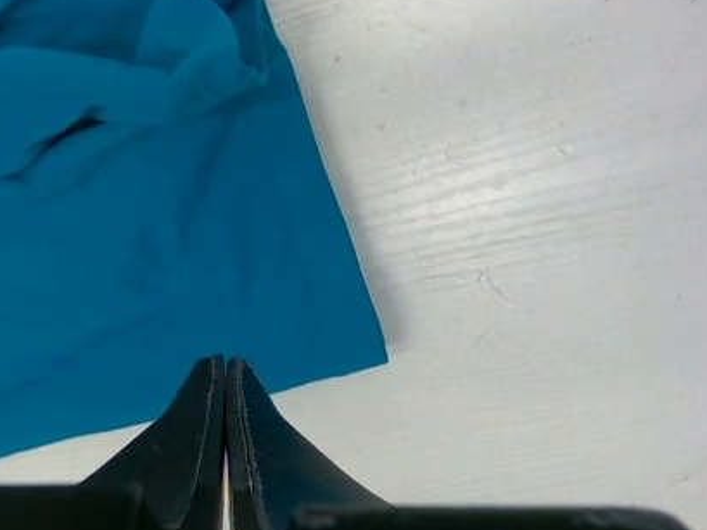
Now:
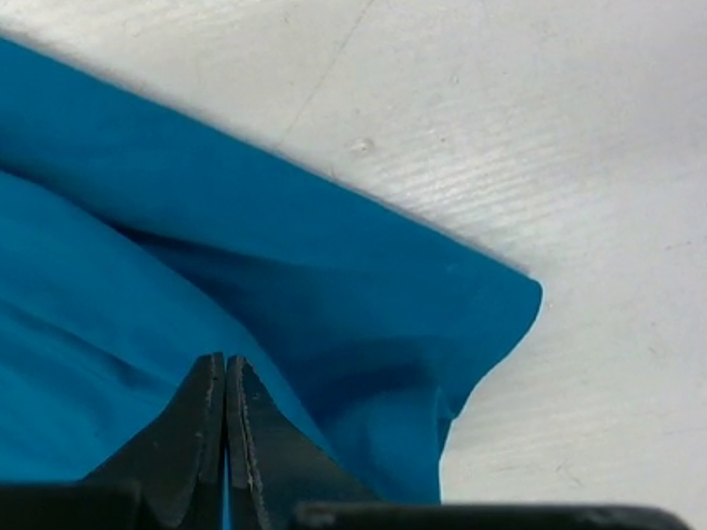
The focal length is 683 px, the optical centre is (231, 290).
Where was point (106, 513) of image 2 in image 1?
on the gripper
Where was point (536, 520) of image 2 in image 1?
on the gripper
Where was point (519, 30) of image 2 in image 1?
out of view
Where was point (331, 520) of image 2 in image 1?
on the gripper
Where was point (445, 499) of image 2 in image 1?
on the gripper
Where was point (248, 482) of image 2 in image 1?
on the gripper
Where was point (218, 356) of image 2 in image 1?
on the gripper
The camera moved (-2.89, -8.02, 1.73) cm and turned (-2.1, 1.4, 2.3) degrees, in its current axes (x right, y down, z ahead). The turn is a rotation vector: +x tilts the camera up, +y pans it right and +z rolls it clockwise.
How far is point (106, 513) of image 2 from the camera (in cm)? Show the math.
Same point in image 1: it moves with the camera, so can't triangulate
Depth ≈ 3.4 cm
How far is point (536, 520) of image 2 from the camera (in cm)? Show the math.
Same point in image 1: it moves with the camera, so can't triangulate
Depth ≈ 3.3 cm
